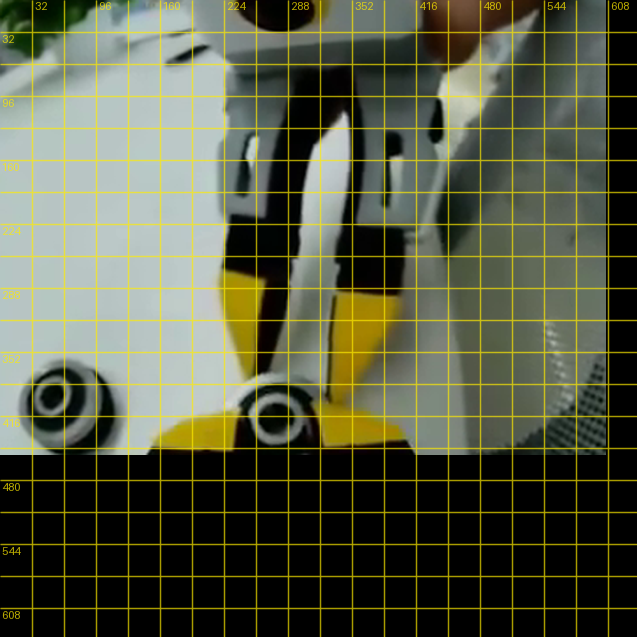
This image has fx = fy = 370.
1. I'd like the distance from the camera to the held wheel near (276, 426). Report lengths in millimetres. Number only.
120
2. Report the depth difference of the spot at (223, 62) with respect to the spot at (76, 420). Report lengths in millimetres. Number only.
413
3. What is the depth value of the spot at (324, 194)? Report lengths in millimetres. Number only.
249
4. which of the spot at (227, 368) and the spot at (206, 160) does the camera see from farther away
spot at (206, 160)
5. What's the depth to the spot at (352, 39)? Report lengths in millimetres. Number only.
98
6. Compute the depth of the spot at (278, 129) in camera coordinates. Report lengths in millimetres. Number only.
137
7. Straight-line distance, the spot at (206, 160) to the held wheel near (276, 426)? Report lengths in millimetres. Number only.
220
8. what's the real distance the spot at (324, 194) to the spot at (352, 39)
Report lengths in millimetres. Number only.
155
